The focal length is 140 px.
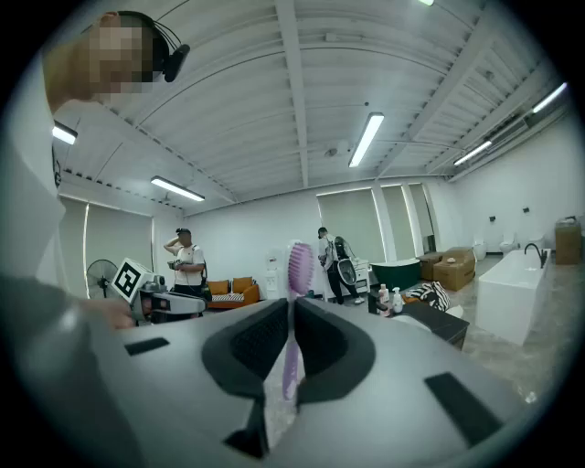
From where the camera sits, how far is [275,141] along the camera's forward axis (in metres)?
1.779

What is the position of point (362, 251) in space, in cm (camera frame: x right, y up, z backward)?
(169.1, -47.2, -312.3)

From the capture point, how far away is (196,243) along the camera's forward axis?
3424 mm

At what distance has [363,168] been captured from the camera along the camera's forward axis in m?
2.906

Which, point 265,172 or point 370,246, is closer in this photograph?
point 265,172

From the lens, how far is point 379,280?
259.0 cm

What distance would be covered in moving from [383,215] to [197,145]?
3.971 m

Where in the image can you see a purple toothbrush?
[297, 266]

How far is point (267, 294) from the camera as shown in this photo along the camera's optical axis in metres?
2.829

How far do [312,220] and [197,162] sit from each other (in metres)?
2.601

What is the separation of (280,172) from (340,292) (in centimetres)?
260.9

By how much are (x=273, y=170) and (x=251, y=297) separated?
8.868 feet

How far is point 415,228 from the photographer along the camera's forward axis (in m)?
2.981

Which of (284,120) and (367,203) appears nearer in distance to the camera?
(284,120)

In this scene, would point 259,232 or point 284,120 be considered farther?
point 259,232

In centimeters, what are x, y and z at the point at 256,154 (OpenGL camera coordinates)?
(-58.0, 124.1, -200.6)

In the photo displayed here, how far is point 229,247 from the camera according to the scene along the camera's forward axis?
3.335 m

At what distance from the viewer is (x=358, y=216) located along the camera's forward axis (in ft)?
10.606
